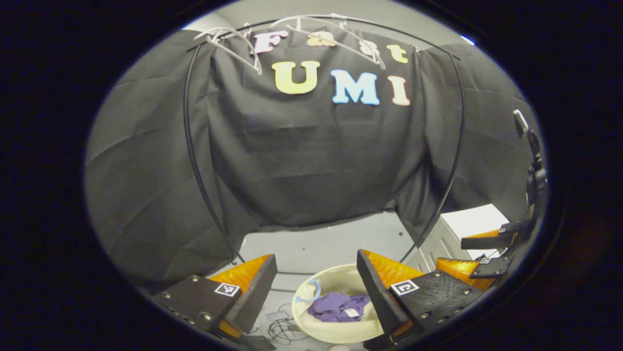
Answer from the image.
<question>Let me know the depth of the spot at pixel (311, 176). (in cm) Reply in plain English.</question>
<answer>The depth is 106.7cm.</answer>
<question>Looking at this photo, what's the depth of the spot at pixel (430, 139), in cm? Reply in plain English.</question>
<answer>Depth: 89.7cm.</answer>
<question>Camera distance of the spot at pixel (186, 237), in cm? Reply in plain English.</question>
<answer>64.9cm, roughly.</answer>
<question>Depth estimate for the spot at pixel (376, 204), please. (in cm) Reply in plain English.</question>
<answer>The depth is 130.8cm.</answer>
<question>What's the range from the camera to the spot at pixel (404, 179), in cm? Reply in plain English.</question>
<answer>About 111.1cm from the camera.</answer>
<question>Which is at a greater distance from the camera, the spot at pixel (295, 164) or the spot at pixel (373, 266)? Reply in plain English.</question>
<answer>The spot at pixel (295, 164) is deeper.</answer>
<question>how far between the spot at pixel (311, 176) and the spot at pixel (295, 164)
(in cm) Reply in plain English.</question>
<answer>Straight line: 15.1cm.</answer>
